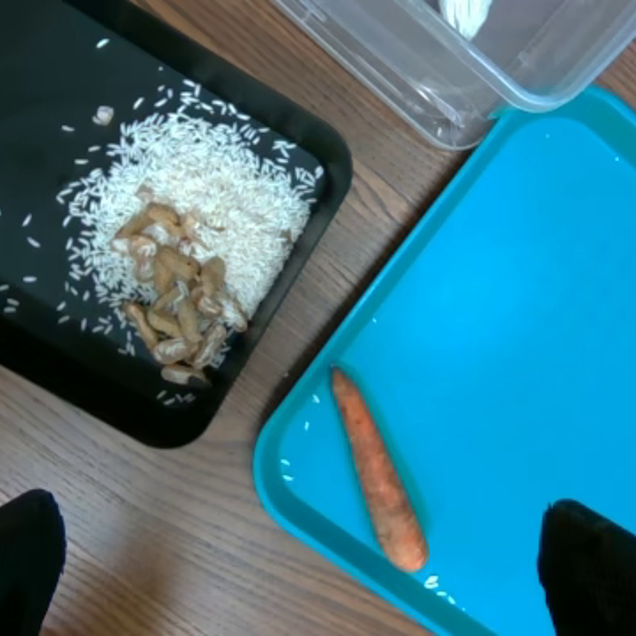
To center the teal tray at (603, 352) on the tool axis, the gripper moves 17.9cm to the right and 9.6cm down.
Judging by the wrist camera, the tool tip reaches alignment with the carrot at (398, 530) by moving down.
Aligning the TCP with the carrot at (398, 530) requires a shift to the right.
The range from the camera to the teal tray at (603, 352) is 34.2cm.
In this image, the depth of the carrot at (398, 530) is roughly 32.2cm.
